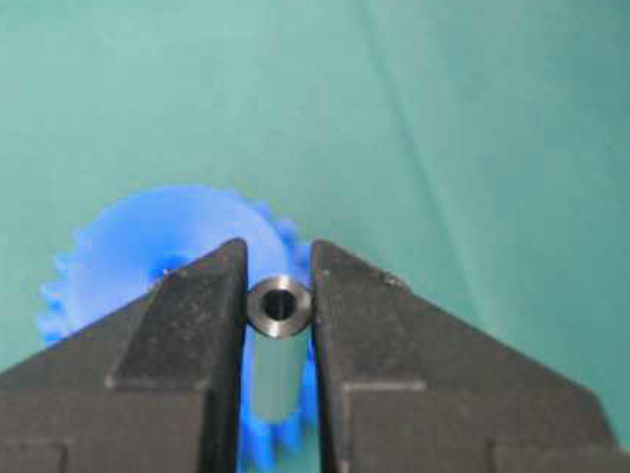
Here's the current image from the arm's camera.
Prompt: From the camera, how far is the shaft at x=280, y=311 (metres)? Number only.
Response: 0.164

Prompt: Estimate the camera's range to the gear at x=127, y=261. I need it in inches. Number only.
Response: 9.8

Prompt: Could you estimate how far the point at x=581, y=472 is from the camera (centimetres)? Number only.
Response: 8.2

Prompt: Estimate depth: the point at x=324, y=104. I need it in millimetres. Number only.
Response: 335

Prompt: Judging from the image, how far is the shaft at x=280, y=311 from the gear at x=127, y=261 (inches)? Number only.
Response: 3.8

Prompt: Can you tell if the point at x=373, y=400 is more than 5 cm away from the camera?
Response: Yes

